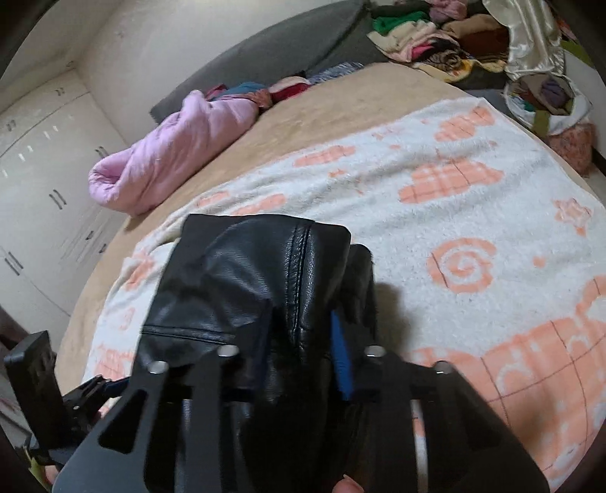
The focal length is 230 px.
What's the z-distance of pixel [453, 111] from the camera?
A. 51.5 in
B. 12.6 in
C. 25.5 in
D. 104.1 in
B
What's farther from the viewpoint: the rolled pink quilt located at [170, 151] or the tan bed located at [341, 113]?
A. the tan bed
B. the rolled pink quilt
B
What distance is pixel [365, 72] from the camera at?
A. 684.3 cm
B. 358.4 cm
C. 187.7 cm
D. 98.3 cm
D
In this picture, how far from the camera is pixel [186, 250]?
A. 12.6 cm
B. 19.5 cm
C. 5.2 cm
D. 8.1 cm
B
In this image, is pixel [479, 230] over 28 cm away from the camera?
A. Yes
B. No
B
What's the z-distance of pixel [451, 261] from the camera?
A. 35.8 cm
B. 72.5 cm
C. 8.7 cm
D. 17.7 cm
D
